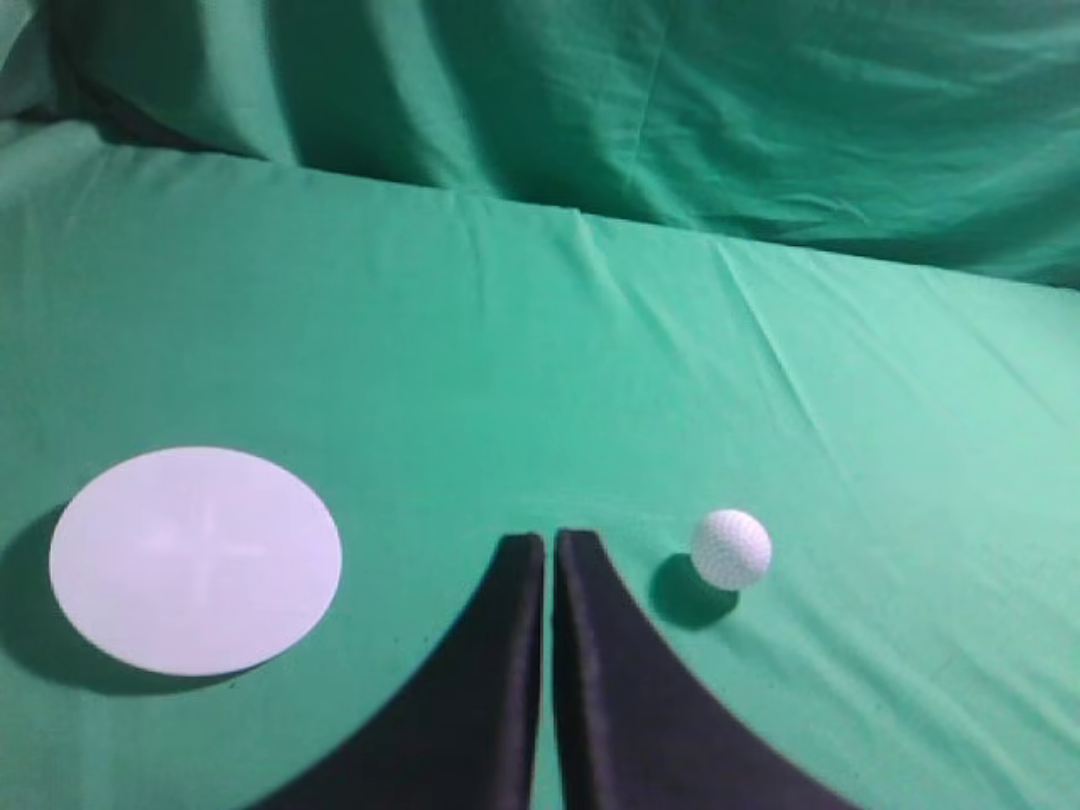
[request] When sorting by increasing size, is it an error if the pale round plate @ column 196, row 556 comes earlier than the ball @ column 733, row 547?
[reply] Yes
[request] On a crowded shelf, which would be easier to squeeze into a gap, the pale round plate @ column 196, row 556 or the ball?
[reply] The ball
